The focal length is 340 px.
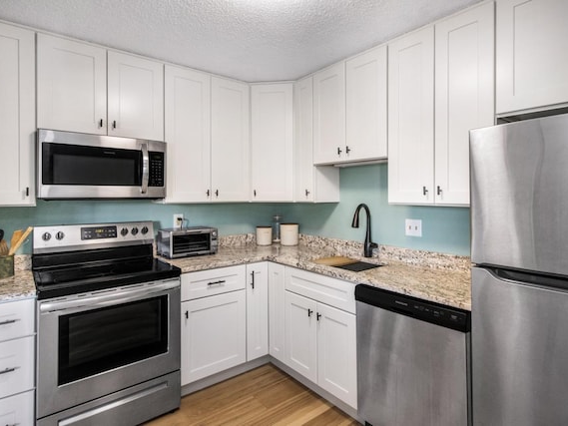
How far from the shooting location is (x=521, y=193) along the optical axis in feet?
3.94

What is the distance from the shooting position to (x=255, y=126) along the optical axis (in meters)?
2.96

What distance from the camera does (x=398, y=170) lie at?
6.95 feet

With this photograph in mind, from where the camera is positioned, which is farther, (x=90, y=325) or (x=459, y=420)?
(x=90, y=325)

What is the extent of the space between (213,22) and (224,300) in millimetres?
1801

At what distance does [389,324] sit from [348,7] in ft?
5.56

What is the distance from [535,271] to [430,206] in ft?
3.03

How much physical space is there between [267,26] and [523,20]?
4.24 ft

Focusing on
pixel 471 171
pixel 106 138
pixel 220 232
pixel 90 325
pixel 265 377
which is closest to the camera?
pixel 471 171

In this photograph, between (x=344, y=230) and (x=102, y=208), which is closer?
(x=102, y=208)

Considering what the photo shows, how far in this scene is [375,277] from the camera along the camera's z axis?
1.92 m

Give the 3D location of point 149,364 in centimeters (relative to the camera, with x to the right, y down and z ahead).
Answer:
(-82, 92, 202)

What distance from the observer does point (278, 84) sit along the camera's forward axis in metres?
2.92

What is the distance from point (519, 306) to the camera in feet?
4.01

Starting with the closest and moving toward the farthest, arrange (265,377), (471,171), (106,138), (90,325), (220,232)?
(471,171)
(90,325)
(106,138)
(265,377)
(220,232)

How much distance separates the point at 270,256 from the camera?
103 inches

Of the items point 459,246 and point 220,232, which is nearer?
point 459,246

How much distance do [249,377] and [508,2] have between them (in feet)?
9.15

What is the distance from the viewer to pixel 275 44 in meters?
2.21

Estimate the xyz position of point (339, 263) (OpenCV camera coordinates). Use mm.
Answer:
(392, 359, 2375)

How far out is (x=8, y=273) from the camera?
1.90m

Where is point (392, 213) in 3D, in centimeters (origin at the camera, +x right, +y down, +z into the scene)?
(80, 1, 248)

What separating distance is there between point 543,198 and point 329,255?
1.67m
